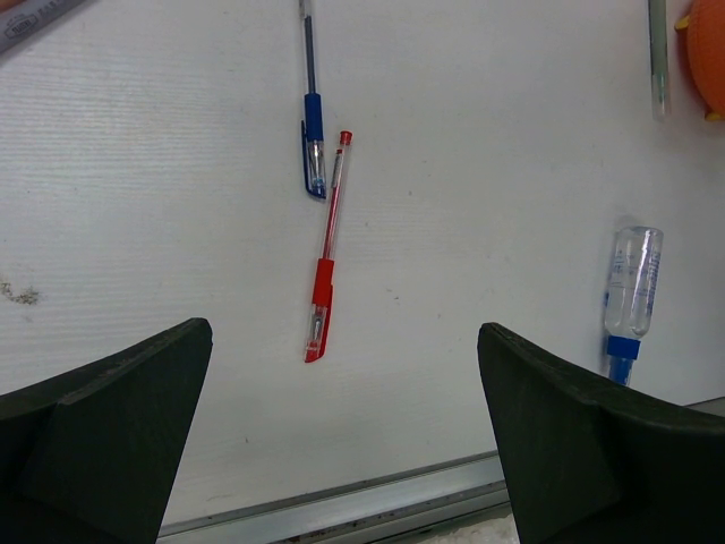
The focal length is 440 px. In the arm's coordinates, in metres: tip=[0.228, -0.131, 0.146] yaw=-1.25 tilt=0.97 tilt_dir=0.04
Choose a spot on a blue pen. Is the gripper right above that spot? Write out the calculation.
Blue pen: at (313, 138)
Going straight down, the gripper lands at: (269, 312)
Error right in the picture: about 0.023 m
Error up in the picture: about 0.108 m
Picture right, in the arm's axes = (cos(yaw), sin(yaw)) = (cos(-1.25), sin(-1.25)) = (0.315, -0.949)
Picture up, in the arm's axes = (-sin(yaw), cos(yaw)) = (0.949, 0.315)
Move = error right * picture right + error up * picture up = 0.023 * (0.315, -0.949) + 0.108 * (0.949, 0.315) = (0.110, 0.012) m
Target = tip + move = (0.228, -0.131) + (0.110, 0.012) = (0.338, -0.119) m
Length of the move = sqrt(0.110^2 + 0.012^2) = 0.111 m
Lined up (within 0.02 m)? 0.111 >= 0.02, so no
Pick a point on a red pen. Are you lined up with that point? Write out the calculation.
Red pen: at (323, 278)
Going straight down, the gripper lands at: (269, 312)
Error right in the picture: about 0.033 m
Error up in the picture: about 0.022 m
Picture right, in the arm's axes = (cos(yaw), sin(yaw)) = (cos(-1.25), sin(-1.25)) = (0.315, -0.949)
Picture up, in the arm's axes = (-sin(yaw), cos(yaw)) = (0.949, 0.315)
Move = error right * picture right + error up * picture up = 0.033 * (0.315, -0.949) + 0.022 * (0.949, 0.315) = (0.031, -0.024) m
Target = tip + move = (0.228, -0.131) + (0.031, -0.024) = (0.259, -0.155) m
Length of the move = sqrt(0.031^2 + (-0.024)^2) = 0.039 m
Lined up (within 0.02 m)? 0.039 >= 0.02, so no
